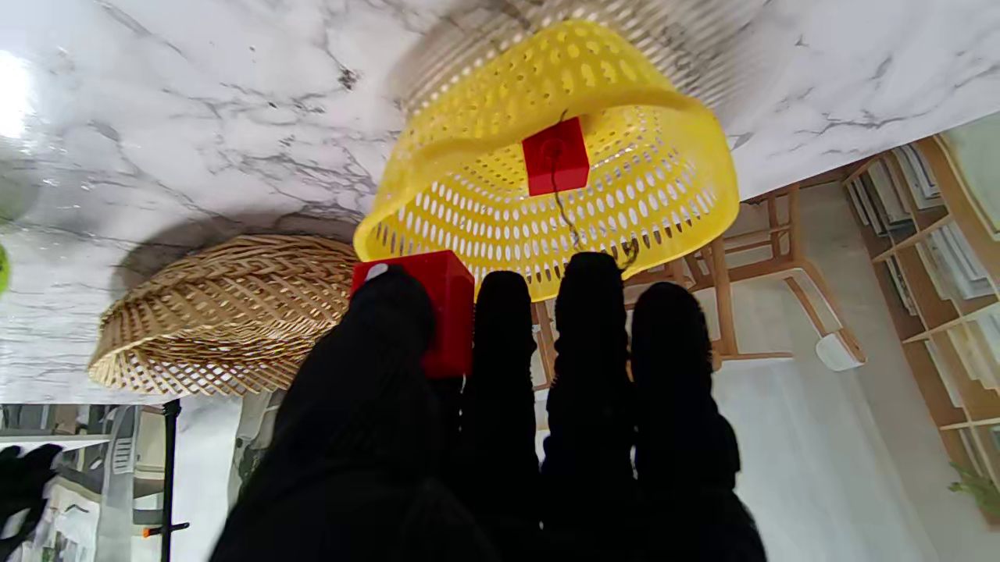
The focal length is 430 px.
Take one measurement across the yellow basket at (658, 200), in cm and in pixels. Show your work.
True size ≈ 14.1 cm
Edges: (354, 240), (704, 107)
Size in the image = √((704 - 354)² + (240 - 107)²) = 374 px
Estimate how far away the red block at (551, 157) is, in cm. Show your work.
True size ≈ 3.2 cm
Edges: (525, 162), (586, 151)
Size in the image = √((586 - 525)² + (162 - 151)²) = 62 px
Distance = focal length × true size / size in the image = 430 × 3.2 / 62 = 22.2 cm
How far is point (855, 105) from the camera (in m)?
0.250
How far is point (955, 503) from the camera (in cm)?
47.4
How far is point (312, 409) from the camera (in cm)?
6.3
